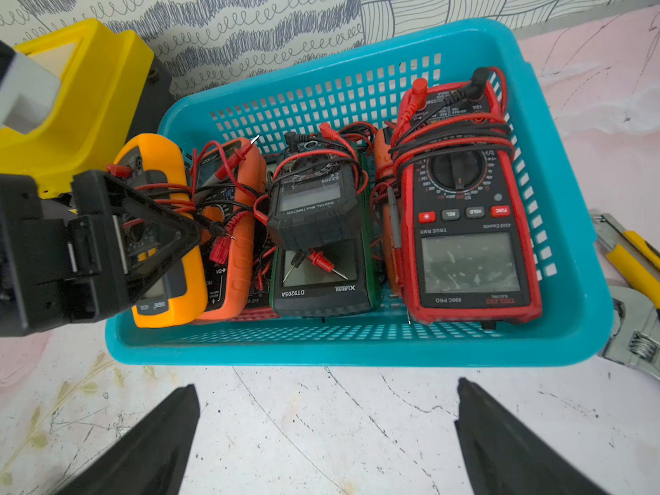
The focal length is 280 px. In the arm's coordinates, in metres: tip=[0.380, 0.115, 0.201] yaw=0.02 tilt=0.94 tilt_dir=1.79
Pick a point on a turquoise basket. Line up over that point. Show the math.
Turquoise basket: pixel (359, 342)
Where the gripper would land: (374, 392)
Offset right in the image ≈ 0.002 m
Offset up in the image ≈ 0.028 m
Image right, in the arm's axes = (cos(yaw), sin(yaw)) = (cos(0.02), sin(0.02)) = (1.000, 0.020)
Image up, in the arm's axes = (-sin(yaw), cos(yaw)) = (-0.020, 1.000)
Move = offset right × image right + offset up × image up = 0.002 × (1.000, 0.020) + 0.028 × (-0.020, 1.000) = (0.001, 0.028) m
Goal = tip + move = (0.380, 0.115) + (0.001, 0.028) = (0.381, 0.143) m
Length of the move = √(0.001² + 0.028²) = 0.028 m
Already lined up (within 0.02 m)? 0.028 ≥ 0.02, so no
